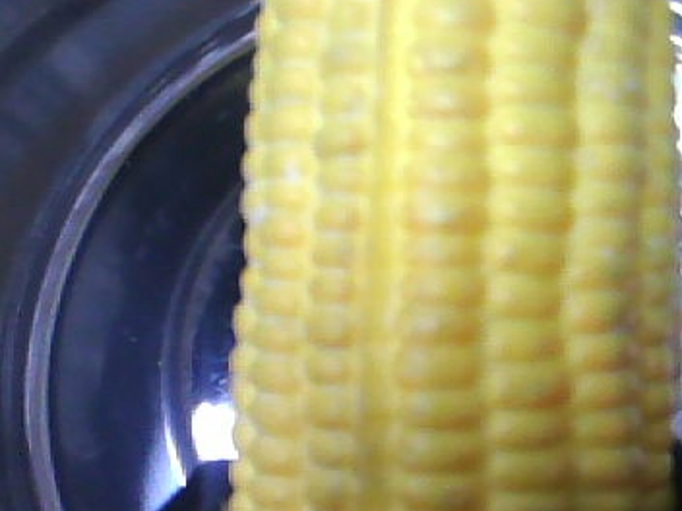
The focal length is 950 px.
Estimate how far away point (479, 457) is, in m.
0.09
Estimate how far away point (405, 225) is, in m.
0.09
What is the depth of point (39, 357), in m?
0.21
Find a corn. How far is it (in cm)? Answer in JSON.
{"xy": [458, 318], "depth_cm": 8.7}
